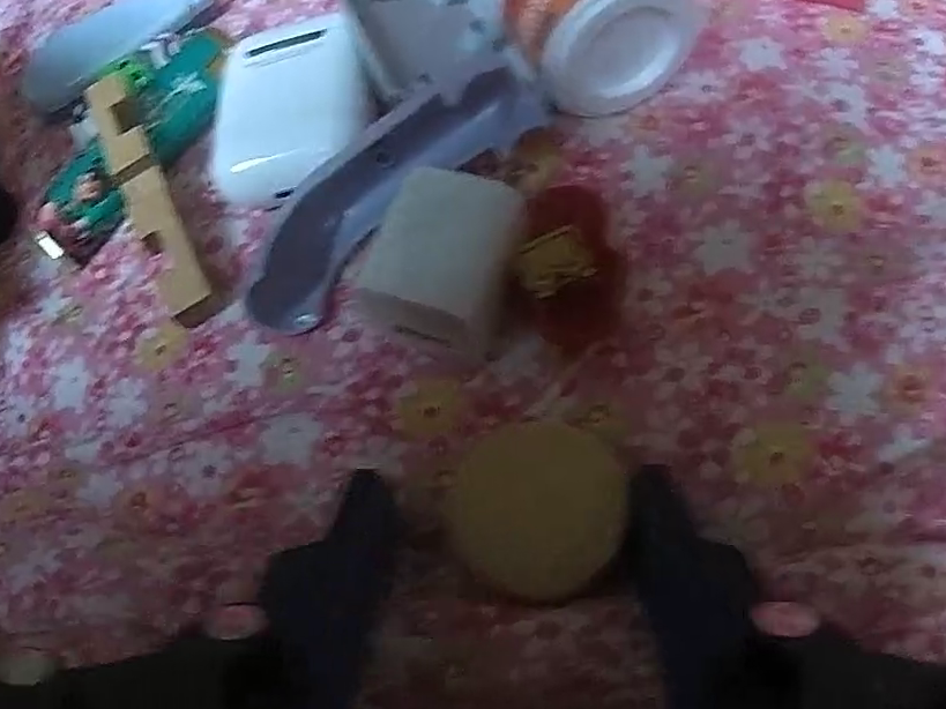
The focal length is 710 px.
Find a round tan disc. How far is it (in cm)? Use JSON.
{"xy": [541, 495], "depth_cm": 11.5}
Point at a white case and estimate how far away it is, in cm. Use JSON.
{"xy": [296, 99], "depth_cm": 15.9}
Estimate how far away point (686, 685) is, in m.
0.074
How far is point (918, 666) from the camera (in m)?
0.067
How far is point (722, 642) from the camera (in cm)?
7.3
